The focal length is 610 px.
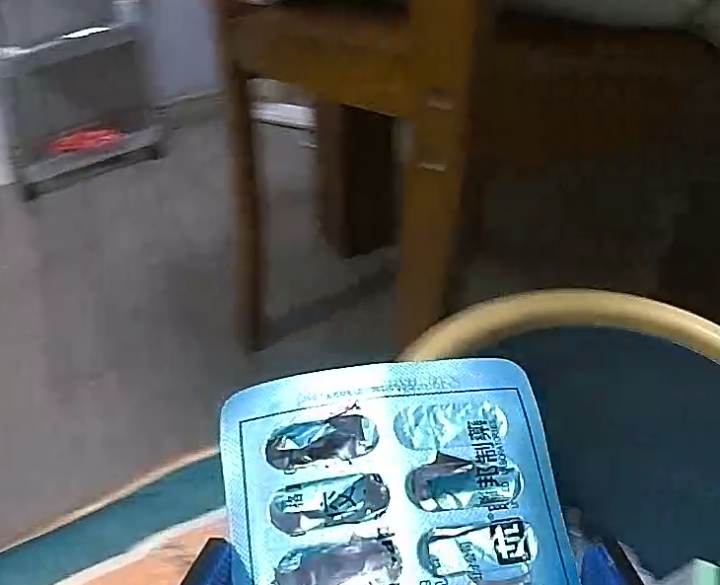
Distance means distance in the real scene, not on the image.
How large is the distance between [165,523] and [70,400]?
1.642ft

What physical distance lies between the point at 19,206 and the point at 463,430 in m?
1.353

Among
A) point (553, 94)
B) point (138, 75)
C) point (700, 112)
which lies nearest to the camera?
point (553, 94)

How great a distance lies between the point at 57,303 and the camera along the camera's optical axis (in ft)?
2.855

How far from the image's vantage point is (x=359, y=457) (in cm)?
12.2

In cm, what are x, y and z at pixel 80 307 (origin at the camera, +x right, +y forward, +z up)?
(-42.5, 85.8, -0.8)

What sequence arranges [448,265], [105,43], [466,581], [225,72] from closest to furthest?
[466,581] → [448,265] → [225,72] → [105,43]

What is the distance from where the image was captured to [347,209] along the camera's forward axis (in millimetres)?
866

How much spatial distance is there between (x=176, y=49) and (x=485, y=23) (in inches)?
52.79

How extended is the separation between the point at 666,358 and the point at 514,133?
0.557 ft

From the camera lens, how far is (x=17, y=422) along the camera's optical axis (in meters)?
0.663

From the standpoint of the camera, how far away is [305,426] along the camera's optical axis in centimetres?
12.7

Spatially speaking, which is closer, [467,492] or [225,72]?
[467,492]

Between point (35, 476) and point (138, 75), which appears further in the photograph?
point (138, 75)

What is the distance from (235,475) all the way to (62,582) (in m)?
0.192

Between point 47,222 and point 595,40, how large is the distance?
109.0 cm

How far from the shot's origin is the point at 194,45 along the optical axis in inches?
56.92

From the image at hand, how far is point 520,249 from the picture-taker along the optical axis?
36.35 inches

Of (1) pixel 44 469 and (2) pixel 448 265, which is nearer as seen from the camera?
(2) pixel 448 265

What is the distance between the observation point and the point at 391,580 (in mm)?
106

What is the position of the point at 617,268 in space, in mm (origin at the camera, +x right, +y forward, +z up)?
(395, 881, 47)

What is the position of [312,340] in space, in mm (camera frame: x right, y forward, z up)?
(-60, 762, -60)

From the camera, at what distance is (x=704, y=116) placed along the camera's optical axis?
0.421 m
